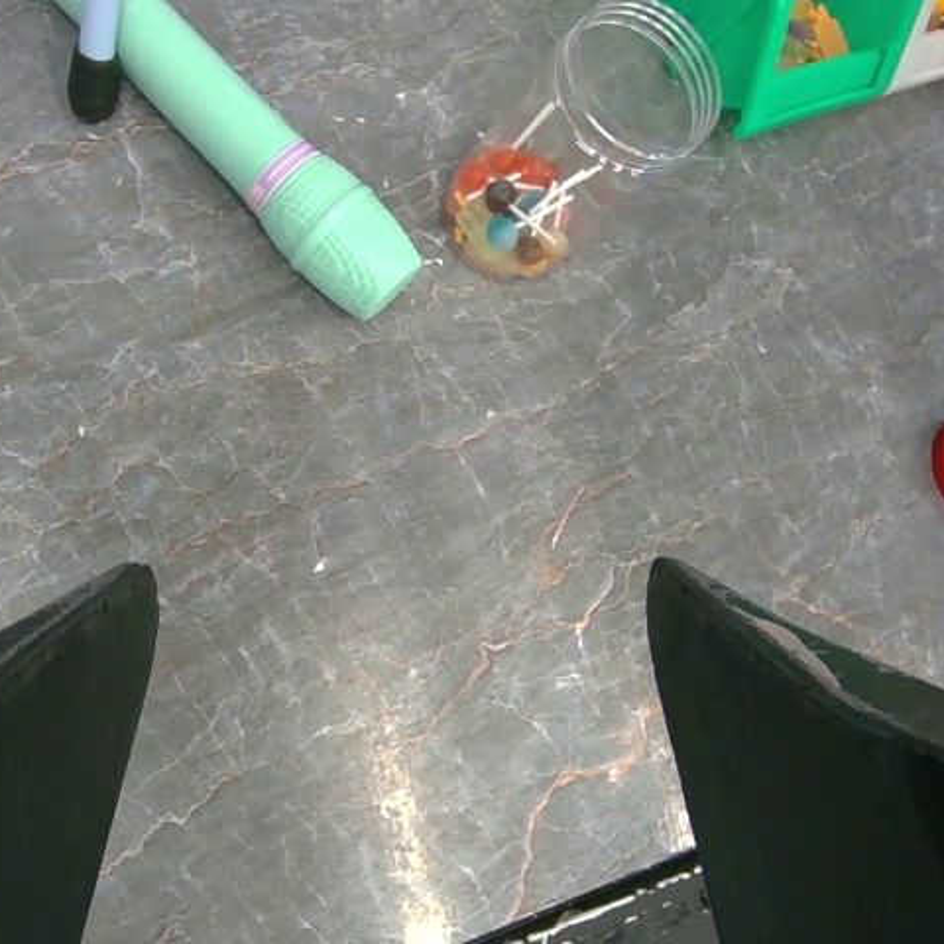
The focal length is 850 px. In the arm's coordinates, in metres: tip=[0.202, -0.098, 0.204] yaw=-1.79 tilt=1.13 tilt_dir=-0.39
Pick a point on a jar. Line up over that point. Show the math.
Jar: at (618, 109)
Spot straight below the gripper: (236, 628)
Error right in the picture ≈ 0.114 m
Error up in the picture ≈ 0.181 m
Picture right, in the arm's axes = (cos(yaw), sin(yaw)) = (cos(-1.79), sin(-1.79)) = (-0.217, -0.976)
Picture up, in the arm's axes = (-sin(yaw), cos(yaw)) = (0.976, -0.217)
Move = error right · picture right + error up · picture up = 0.114 · (-0.217, -0.976) + 0.181 · (0.976, -0.217) = (0.152, -0.151) m
Goal = tip + move = (0.202, -0.098) + (0.152, -0.151) = (0.354, -0.249) m
Distance to move = √(0.152² + (-0.151)²) = 0.214 m
Lined up already (within 0.02 m)? 0.214 ≥ 0.02, so no
